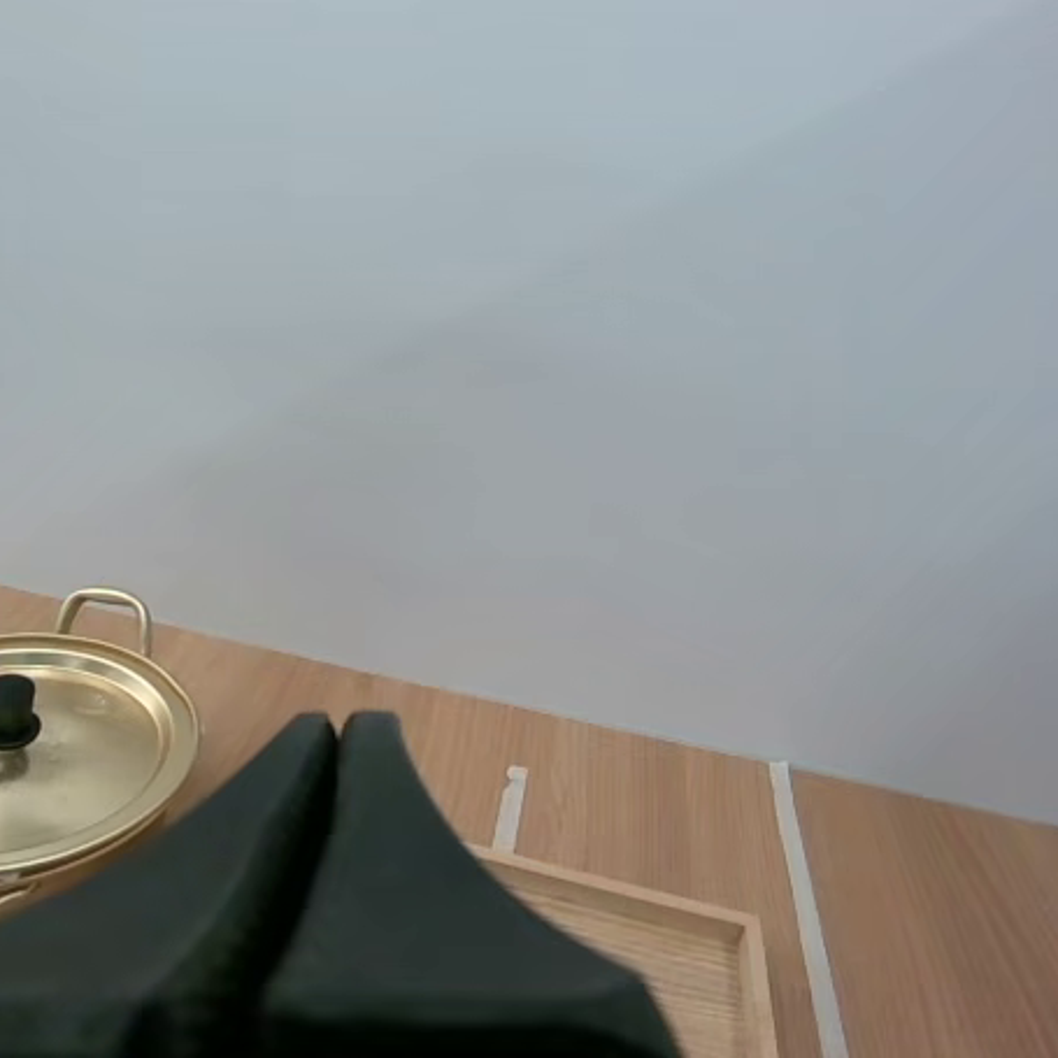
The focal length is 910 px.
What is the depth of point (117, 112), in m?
0.484
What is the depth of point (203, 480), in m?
0.574
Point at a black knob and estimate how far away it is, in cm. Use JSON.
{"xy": [8, 726], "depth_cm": 40.0}
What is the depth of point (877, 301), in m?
0.448
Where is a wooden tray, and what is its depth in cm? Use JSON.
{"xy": [701, 954], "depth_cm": 43.0}
